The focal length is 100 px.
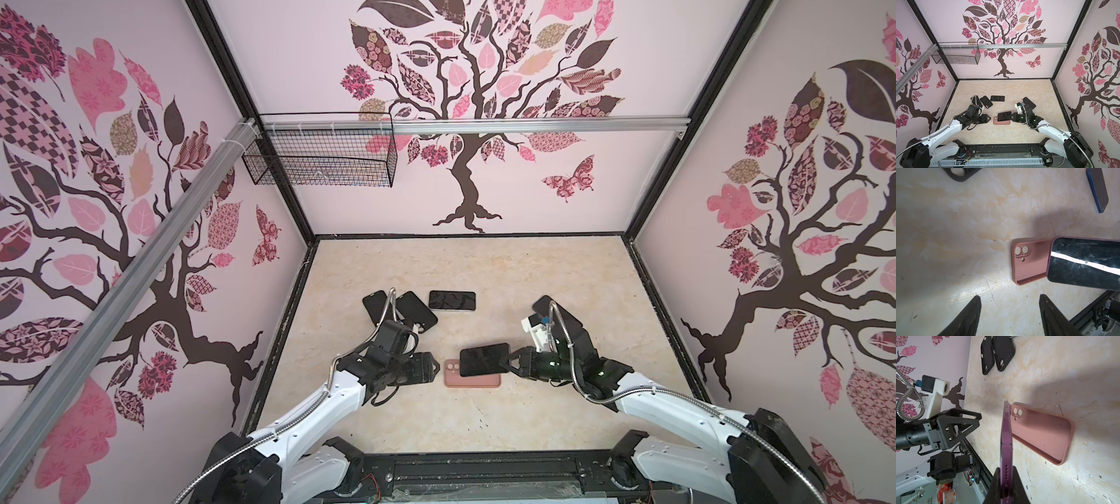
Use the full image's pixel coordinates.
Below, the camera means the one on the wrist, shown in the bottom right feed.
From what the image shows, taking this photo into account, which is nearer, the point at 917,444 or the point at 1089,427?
the point at 1089,427

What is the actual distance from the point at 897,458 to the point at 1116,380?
0.87 m

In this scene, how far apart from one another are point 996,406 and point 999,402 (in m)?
0.02

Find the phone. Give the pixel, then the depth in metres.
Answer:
(1006, 438), 0.068 metres

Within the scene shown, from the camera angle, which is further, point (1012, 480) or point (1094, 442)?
point (1094, 442)

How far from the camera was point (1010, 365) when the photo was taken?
277mm

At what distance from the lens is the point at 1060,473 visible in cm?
16.9

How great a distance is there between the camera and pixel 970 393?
20.87 inches

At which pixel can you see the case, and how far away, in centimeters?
[1042,432], 19.5 centimeters

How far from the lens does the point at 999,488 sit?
72 mm

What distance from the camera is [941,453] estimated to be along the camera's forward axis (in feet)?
1.27

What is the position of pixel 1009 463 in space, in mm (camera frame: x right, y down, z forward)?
(1, 26, 67)

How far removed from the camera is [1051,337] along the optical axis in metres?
0.18

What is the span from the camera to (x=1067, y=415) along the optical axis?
16.1 centimetres

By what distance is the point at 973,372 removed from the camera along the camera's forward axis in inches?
19.92

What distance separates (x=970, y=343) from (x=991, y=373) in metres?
0.35

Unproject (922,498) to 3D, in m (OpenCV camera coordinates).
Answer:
(-0.822, 0.701, 0.989)

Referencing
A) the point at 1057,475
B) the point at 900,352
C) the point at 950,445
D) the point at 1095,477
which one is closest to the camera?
the point at 1095,477

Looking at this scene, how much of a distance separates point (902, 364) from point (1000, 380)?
0.54m
